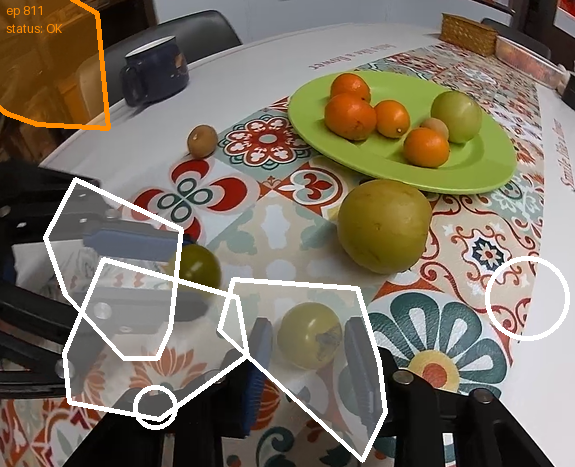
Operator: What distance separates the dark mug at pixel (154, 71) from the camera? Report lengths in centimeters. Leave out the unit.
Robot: 29.8
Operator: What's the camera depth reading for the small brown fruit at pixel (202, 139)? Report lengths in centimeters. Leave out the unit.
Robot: 21.2
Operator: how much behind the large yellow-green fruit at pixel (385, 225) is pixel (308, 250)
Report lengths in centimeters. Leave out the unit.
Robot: 4.4
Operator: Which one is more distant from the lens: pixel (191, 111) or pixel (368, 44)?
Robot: pixel (368, 44)
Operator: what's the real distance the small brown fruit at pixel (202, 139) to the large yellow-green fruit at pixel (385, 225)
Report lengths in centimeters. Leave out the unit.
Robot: 16.6
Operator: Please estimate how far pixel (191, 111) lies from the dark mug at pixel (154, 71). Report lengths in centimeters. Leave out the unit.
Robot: 10.2
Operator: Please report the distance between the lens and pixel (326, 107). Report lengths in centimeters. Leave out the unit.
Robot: 20.5
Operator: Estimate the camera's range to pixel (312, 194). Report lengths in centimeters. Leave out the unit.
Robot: 18.9
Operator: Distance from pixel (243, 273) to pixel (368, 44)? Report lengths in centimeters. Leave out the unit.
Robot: 56.5
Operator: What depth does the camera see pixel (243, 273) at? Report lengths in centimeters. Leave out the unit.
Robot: 15.5
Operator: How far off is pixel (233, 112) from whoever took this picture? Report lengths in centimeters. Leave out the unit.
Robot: 28.0
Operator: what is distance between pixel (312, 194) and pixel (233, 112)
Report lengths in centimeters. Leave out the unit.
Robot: 16.1
